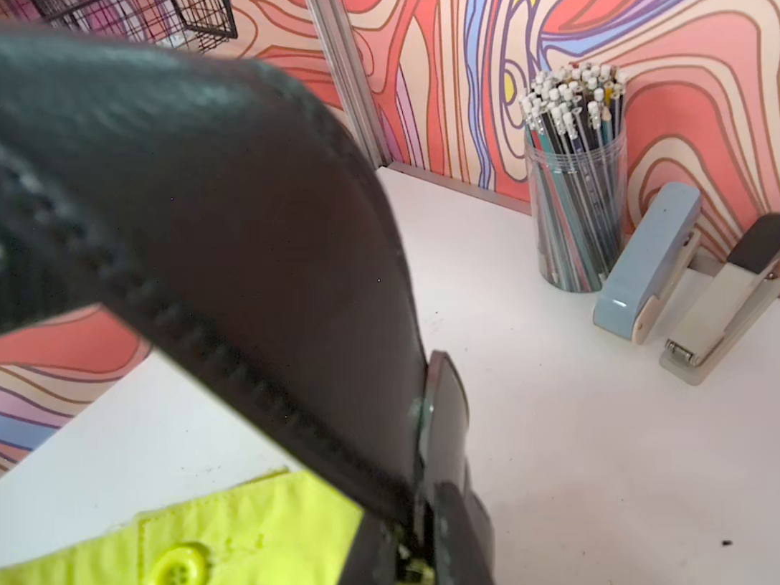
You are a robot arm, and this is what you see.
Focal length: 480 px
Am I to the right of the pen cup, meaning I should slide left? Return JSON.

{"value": false}

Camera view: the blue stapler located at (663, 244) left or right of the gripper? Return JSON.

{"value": "right"}

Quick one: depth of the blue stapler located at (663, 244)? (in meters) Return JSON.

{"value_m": 0.425}

